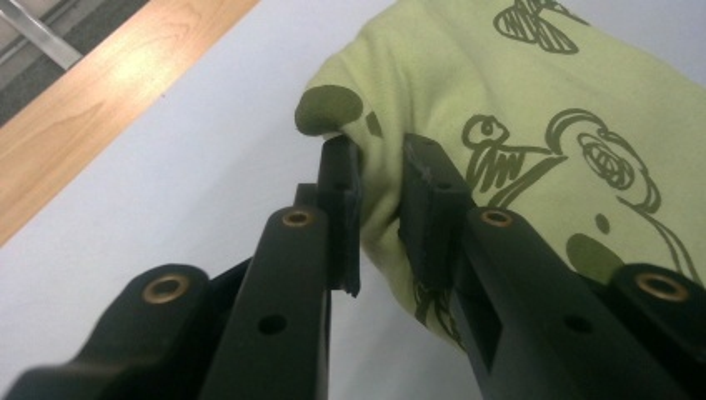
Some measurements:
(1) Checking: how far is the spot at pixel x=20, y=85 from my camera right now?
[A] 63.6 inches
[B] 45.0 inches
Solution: B
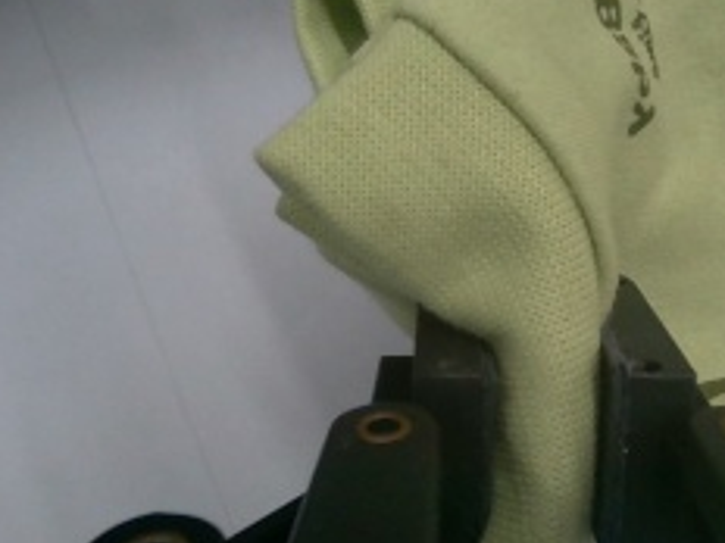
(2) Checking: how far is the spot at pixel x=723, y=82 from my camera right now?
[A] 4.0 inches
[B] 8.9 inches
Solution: A
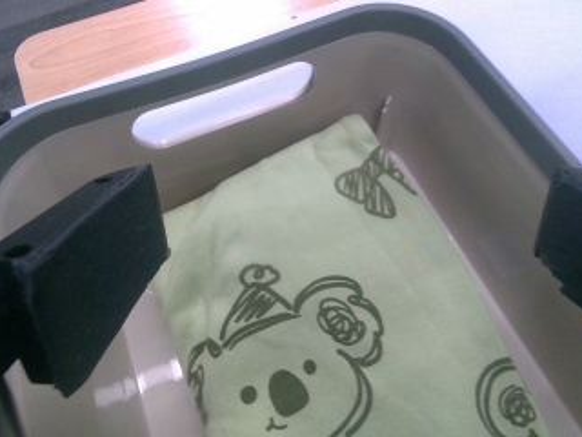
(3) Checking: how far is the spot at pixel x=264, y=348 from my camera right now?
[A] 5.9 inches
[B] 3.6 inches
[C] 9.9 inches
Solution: A
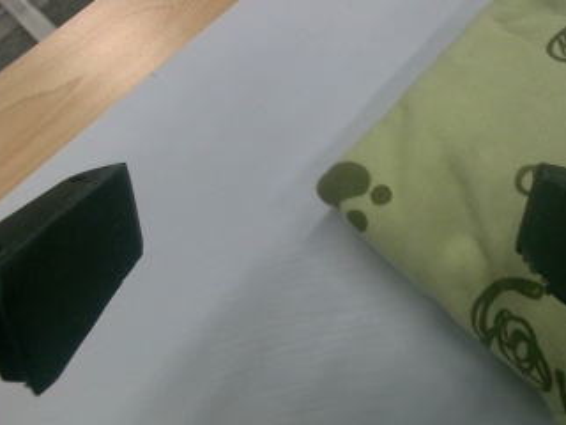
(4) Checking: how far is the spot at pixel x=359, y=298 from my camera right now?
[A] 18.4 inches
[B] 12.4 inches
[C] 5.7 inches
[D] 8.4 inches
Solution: C
